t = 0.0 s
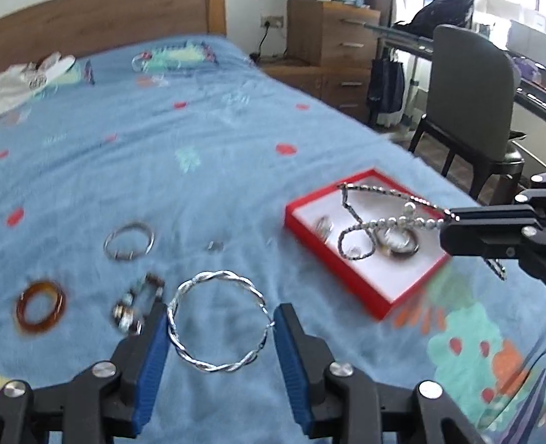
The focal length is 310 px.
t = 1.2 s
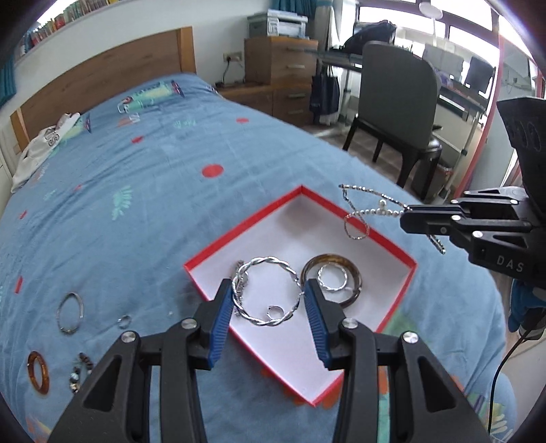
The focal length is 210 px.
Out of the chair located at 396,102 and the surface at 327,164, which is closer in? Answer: The surface at 327,164.
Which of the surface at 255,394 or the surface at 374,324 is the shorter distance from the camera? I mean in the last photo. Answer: The surface at 255,394.
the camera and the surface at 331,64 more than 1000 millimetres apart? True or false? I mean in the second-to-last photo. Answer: True.
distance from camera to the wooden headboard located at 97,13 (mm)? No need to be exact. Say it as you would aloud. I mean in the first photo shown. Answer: One thousand one hundred ninety-two millimetres.
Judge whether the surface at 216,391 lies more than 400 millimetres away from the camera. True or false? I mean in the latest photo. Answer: False.
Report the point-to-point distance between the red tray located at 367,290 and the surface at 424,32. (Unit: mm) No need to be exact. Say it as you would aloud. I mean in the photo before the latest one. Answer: One thousand four hundred seventy-two millimetres.
